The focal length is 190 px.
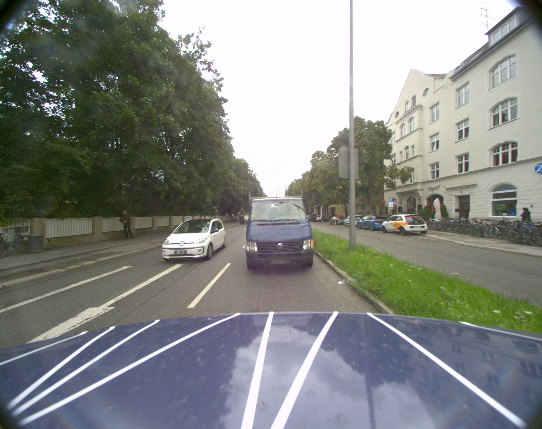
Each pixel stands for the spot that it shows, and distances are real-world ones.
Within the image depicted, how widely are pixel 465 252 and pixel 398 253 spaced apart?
11.1 feet

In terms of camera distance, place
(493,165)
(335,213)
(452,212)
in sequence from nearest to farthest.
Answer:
(493,165)
(452,212)
(335,213)

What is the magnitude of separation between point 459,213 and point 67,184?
3159 cm

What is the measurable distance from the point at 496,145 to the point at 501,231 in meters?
12.2

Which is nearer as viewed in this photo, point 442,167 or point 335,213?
point 442,167

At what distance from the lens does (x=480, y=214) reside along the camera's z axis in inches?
707

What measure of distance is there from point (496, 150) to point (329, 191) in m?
21.2

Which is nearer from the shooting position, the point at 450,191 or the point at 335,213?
the point at 450,191

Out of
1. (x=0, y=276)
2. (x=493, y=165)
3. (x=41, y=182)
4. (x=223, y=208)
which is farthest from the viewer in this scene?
(x=223, y=208)

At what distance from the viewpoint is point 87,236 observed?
10.8 metres

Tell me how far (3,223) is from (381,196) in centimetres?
5056

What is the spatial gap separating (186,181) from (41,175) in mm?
8700

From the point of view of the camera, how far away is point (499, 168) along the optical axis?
1629cm

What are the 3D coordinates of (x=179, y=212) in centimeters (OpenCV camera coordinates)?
(-1041, -41, 2145)

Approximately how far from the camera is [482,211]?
17724 millimetres

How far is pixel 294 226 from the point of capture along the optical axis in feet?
17.8

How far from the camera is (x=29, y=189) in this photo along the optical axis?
8.03 m

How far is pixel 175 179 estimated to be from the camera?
13391mm

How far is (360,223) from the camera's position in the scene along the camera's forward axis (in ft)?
69.0

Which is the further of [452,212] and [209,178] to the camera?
[452,212]

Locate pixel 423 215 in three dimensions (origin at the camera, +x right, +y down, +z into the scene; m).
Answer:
(17.58, -0.17, 22.04)

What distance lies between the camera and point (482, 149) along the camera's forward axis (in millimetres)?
17706

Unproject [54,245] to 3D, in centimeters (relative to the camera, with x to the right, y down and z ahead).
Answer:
(-1035, 137, 906)
